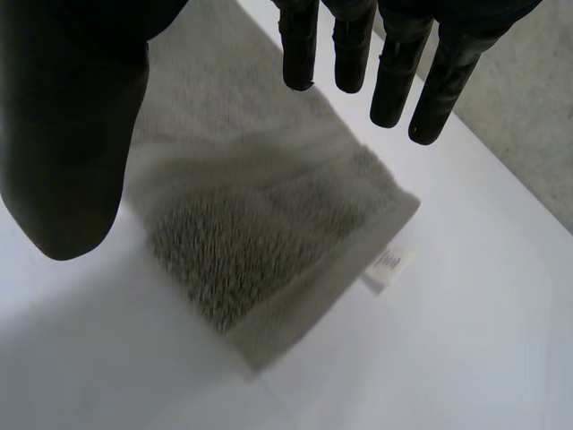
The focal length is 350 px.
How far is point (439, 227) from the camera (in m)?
0.317
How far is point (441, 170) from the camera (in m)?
0.394
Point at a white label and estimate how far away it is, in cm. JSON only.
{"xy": [395, 259], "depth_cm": 25.9}
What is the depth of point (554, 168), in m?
0.515
